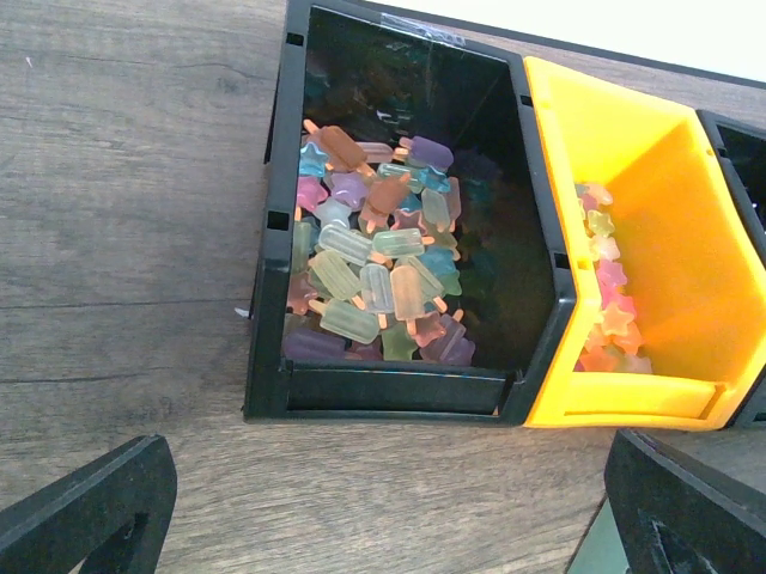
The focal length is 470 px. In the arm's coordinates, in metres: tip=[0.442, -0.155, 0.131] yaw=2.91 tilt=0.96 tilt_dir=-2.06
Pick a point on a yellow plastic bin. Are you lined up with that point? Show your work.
Yellow plastic bin: pixel (695, 272)
Where the gripper would land, going straight down: (297, 499)
Gap right in the picture ≈ 0.198 m
Gap up in the picture ≈ 0.111 m
Picture right, in the arm's axes = (cos(yaw), sin(yaw)) = (cos(2.91), sin(2.91)) = (-0.973, 0.230)
Picture up, in the arm's axes = (-sin(yaw), cos(yaw)) = (-0.230, -0.973)
Move = gap right * picture right + gap up * picture up = 0.198 * (-0.973, 0.230) + 0.111 * (-0.230, -0.973) = (-0.218, -0.062) m
Target = tip + move = (0.442, -0.155) + (-0.218, -0.062) = (0.224, -0.217) m
Distance to move = sqrt((-0.218)^2 + (-0.062)^2) = 0.227 m
Lined up (within 0.02 m)? 0.227 >= 0.02, so no
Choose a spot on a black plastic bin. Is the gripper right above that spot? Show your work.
Black plastic bin: pixel (381, 77)
Where the gripper would land, going straight down: (297, 499)
Gap right in the picture ≈ 0.017 m
Gap up in the picture ≈ 0.190 m
Picture right, in the arm's axes = (cos(yaw), sin(yaw)) = (cos(2.91), sin(2.91)) = (-0.973, 0.230)
Picture up, in the arm's axes = (-sin(yaw), cos(yaw)) = (-0.230, -0.973)
Move = gap right * picture right + gap up * picture up = 0.017 * (-0.973, 0.230) + 0.190 * (-0.230, -0.973) = (-0.060, -0.181) m
Target = tip + move = (0.442, -0.155) + (-0.060, -0.181) = (0.382, -0.336) m
Distance to move = sqrt((-0.060)^2 + (-0.181)^2) = 0.191 m
Lined up (within 0.02 m)? 0.191 >= 0.02, so no
